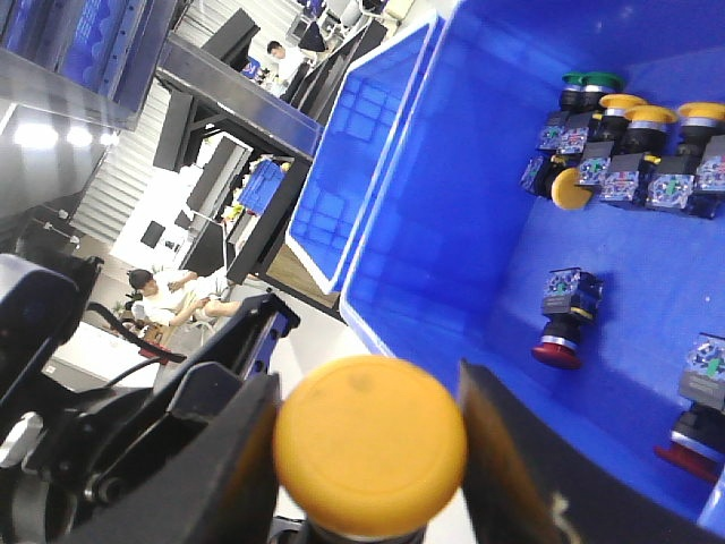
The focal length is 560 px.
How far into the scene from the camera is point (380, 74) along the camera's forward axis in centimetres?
88.6

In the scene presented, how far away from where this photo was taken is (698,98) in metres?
0.427

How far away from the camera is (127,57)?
33.77 inches

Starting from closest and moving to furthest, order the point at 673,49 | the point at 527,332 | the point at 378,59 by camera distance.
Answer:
1. the point at 673,49
2. the point at 527,332
3. the point at 378,59

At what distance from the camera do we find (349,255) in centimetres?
59.4

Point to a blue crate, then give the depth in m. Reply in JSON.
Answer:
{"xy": [476, 204], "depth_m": 0.566}

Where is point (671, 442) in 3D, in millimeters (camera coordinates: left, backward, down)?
(-182, -327, 107)

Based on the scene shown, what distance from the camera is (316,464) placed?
3.68 inches

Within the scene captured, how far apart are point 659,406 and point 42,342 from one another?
1.195 ft

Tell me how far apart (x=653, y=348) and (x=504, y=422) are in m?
0.359

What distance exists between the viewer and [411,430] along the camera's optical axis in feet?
0.323

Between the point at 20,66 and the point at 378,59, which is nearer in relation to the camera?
the point at 20,66

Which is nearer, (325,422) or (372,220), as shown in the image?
(325,422)

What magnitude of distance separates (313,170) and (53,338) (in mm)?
822

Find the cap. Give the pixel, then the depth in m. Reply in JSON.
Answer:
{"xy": [370, 455], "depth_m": 0.095}

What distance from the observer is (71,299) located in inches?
7.82

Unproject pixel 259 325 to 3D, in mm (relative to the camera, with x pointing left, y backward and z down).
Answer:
(41, -230, 27)

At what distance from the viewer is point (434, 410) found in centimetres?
10.1
